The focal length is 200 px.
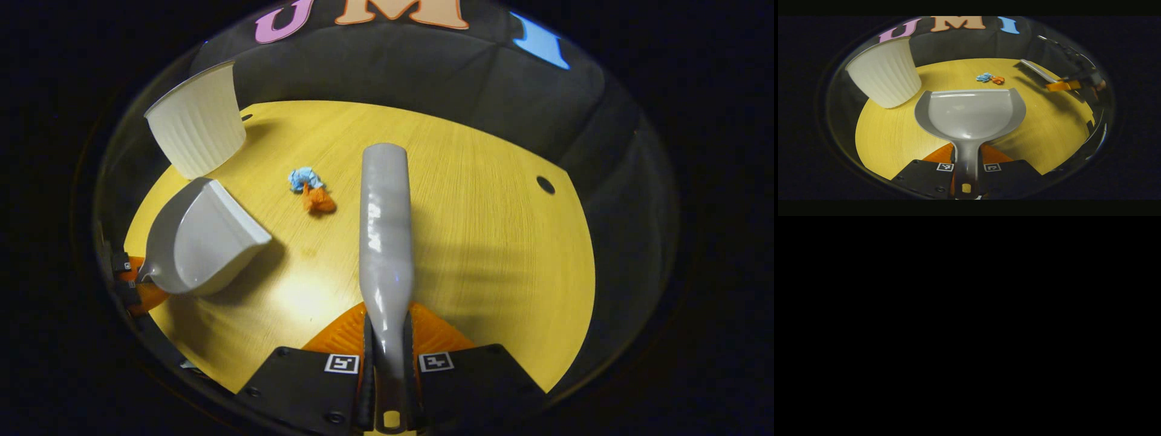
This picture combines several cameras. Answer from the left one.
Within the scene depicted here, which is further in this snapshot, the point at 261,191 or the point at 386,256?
the point at 261,191

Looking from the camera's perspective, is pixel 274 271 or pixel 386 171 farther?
pixel 274 271

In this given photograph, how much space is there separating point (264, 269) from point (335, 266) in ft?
0.288

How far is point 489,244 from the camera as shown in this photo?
0.746 feet

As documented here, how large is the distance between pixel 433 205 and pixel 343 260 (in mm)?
137

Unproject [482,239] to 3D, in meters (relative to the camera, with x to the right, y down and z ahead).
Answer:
(0.128, 0.002, 0.231)

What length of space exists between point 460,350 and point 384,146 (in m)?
0.159

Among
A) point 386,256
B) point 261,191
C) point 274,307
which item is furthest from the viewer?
point 261,191

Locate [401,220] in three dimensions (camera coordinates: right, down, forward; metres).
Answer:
(0.013, -0.012, 0.125)

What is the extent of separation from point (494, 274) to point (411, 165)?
20.8cm

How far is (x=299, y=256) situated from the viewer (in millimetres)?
210

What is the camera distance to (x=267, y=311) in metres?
0.179

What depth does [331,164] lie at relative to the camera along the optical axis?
0.276 metres

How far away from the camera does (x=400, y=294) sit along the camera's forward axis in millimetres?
111

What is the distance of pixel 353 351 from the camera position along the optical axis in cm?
8.0

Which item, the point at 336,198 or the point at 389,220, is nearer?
the point at 389,220

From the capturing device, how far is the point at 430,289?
0.659 feet

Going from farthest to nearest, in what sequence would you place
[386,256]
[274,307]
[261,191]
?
[261,191], [274,307], [386,256]

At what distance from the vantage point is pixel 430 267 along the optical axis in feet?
0.698

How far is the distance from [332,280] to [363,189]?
0.117m

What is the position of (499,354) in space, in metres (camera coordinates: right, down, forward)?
(0.052, 0.058, 0.060)

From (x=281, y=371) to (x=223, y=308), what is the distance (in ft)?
0.671

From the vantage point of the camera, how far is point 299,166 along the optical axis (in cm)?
27.3
